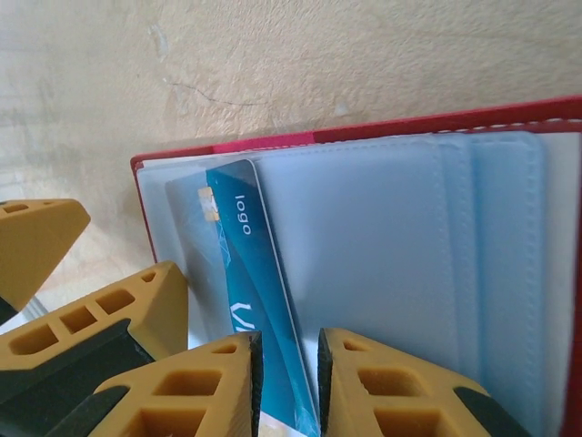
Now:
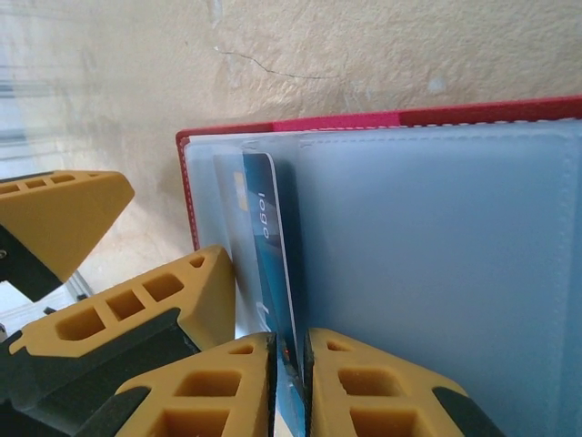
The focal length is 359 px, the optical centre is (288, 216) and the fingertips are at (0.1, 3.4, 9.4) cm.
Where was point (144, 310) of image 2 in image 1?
[96, 323]
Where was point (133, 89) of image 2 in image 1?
[90, 118]
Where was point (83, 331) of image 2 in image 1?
[36, 346]
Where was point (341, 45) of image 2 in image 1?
[267, 76]
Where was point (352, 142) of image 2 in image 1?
[290, 156]
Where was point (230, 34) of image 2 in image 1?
[176, 67]
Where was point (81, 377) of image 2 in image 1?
[34, 386]
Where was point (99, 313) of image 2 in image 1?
[53, 329]
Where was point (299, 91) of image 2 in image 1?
[237, 116]
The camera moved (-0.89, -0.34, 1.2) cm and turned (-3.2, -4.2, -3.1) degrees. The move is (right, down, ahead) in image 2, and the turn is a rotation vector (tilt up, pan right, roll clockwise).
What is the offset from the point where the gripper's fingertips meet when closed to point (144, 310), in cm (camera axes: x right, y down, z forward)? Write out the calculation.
Match in image 1: (96, 323)
Lens distortion: small
Without the rotation = (96, 323) rotated by (3.2, 4.2, 3.1) degrees = (126, 289)
Disparity in y = 289 - 310 = -21 px
Pixels from centre = 289 - 216 = 73 px
Depth = (focal length × move down - pixels from centre × move ahead) / disparity = (359 × (-0.34) - 73 × 1.2) / (-21) = (-122.06 - 87.6) / (-21) = -209.66 / (-21) = 10.0 cm
Right of the camera = (x - centre x) × depth / focal length = (144 - 288) × 10.0 / 359 = -4.0 cm
Down from the camera = (y - centre y) × depth / focal length = (310 - 216) × 10.0 / 359 = 2.6 cm
Offset = (right, down, depth) - fingertips = (-4.0, 2.6, 10.0) - (0.1, 3.4, 9.4) = (-4.1, -0.8, 0.6) cm
Between the fingers? maybe
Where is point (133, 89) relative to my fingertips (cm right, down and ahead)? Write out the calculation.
Match in image 1: (90, 118)
Lens distortion: small
Without the rotation = (90, 118) rotated by (3.2, 4.2, 3.1) degrees = (126, 90)
Disparity in x = 126 - 133 = -7 px, too small to triangulate
Depth ≈ 18.3 cm
Right of the camera = (x - centre x) × depth / focal length = (133 - 288) × 18.3 / 359 = -7.9 cm
Down from the camera = (y - centre y) × depth / focal length = (89 - 216) × 18.3 / 359 = -6.5 cm
Offset = (right, down, depth) - fingertips = (-7.9, -6.5, 18.3) - (0.1, 3.4, 9.4) = (-8.0, -9.9, 8.9) cm
Between the fingers? no
